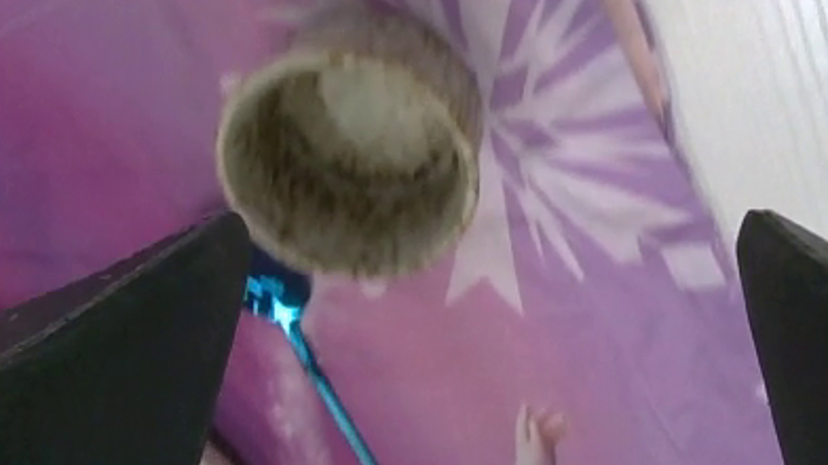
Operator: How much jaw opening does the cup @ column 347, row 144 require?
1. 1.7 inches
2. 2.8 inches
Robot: 2.
